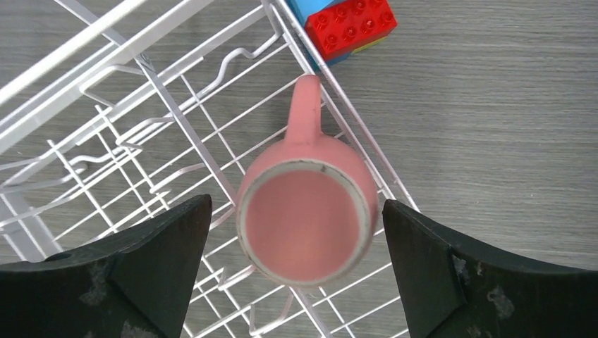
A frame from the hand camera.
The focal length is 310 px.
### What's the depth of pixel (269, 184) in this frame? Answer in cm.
12.5 centimeters.

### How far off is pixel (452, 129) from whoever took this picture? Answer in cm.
Its depth is about 26.4 centimeters.

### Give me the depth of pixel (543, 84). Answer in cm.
Roughly 25.5 centimeters from the viewpoint.

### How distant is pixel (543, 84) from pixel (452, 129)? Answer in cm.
Around 8.3 centimeters, point to point.

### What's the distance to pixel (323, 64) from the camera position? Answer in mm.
Its depth is about 161 millimeters.

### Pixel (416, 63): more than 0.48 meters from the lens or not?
No

